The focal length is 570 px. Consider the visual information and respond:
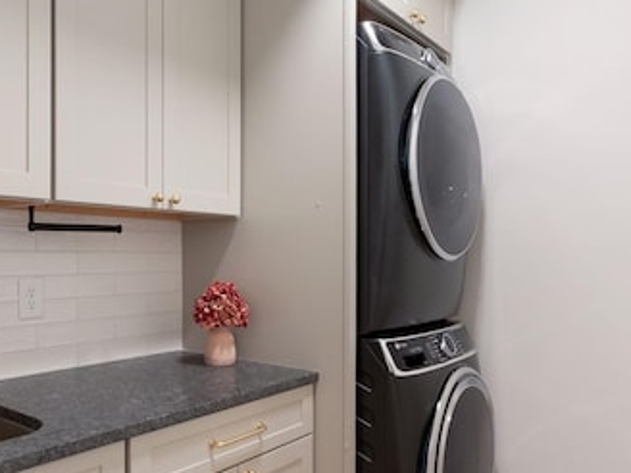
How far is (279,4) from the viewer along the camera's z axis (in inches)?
77.3

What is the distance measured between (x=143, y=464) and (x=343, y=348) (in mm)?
737

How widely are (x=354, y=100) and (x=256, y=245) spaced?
56 centimetres

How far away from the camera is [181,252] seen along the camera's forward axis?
7.11ft

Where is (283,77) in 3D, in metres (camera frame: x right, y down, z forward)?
(-0.12, -0.52, 1.94)

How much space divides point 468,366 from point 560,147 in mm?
879

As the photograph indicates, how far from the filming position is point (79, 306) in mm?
1770

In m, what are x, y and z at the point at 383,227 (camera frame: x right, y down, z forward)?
(0.20, -0.02, 1.81)

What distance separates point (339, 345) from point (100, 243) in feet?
2.82

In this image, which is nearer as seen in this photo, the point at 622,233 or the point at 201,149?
the point at 201,149

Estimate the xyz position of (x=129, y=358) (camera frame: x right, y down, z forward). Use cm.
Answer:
(-66, 43, 192)

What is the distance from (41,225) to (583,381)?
1.97 meters

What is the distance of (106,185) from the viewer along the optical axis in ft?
5.04

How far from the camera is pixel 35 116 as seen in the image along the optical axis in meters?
1.36

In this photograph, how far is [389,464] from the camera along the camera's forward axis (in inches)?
68.8

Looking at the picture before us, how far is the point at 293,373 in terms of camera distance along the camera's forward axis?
178cm

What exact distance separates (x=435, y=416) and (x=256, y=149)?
1059 millimetres

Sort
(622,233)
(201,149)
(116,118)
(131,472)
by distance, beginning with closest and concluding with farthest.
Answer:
(131,472)
(116,118)
(201,149)
(622,233)

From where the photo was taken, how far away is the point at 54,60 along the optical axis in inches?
55.8

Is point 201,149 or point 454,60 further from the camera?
point 454,60

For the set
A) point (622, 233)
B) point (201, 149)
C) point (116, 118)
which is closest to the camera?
point (116, 118)

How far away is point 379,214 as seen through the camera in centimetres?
181
